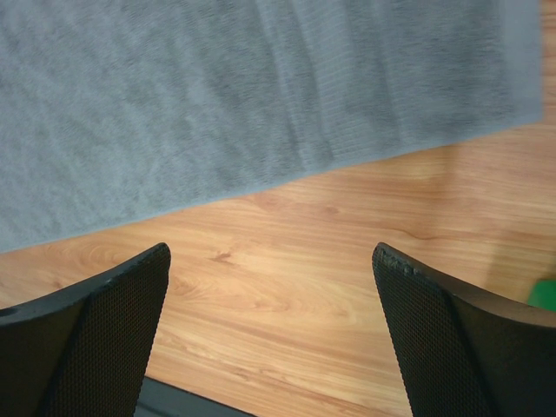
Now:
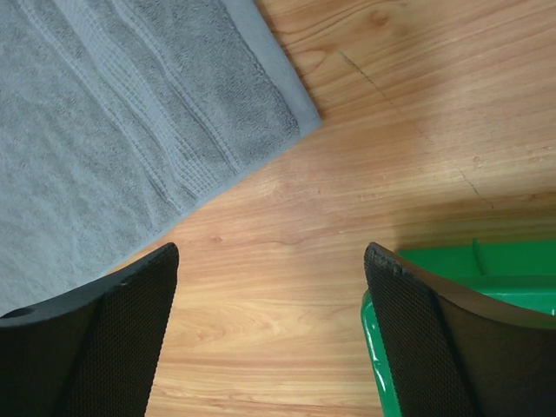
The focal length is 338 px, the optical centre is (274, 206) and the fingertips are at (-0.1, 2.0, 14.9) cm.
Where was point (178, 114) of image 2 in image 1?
[366, 58]
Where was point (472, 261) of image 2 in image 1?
out of view
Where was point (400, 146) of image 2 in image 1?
out of view
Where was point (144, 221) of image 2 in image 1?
[255, 166]
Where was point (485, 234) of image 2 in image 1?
out of view
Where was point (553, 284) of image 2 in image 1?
out of view
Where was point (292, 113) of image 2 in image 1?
[513, 98]
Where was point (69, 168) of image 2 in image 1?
[187, 83]
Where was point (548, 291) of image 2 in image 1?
out of view
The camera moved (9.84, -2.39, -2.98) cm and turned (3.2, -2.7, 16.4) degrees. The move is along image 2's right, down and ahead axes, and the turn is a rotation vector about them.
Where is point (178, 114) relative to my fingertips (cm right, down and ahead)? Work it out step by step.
Same point in image 1: (366, 58)
Lens distortion: small
With the camera's turn undone = (366, 58) rotated by (-3.2, 2.7, -16.4) degrees = (338, 57)
Disparity in x = 338 - 178 = 160 px
Pixels from centre = 338 - 274 = 64 px
Depth = (focal length * move right - pixels from centre * move ahead) / disparity = (338 * 9.84 - 64 * (-2.98)) / 160 = (3325.92 - (-190.72)) / 160 = 3516.64 / 160 = 22.0 cm
Right of the camera = (x - centre x) * depth / focal length = (178 - 274) * 22.0 / 338 = -6.2 cm
Down from the camera = (y - centre y) * depth / focal length = (114 - 206) * 22.0 / 338 = -6.0 cm
Offset = (right, down, depth) - fingertips = (-6.2, -6.0, 22.0) - (-0.1, 2.0, 14.9) = (-6.1, -8.0, 7.1) cm
If I closed now, would that point be between the fingertips? no
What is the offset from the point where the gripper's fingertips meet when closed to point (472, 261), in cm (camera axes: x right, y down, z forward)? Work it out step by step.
Same point in image 1: out of view, so can't triangulate
Depth ≈ 18.7 cm
Right of the camera ≈ 11.1 cm
Down from the camera ≈ 3.1 cm
Offset = (right, down, depth) - fingertips = (11.1, 3.1, 18.7) - (-0.1, 2.0, 14.9) = (11.2, 1.1, 3.8) cm
If I closed now, would that point be between the fingertips? no
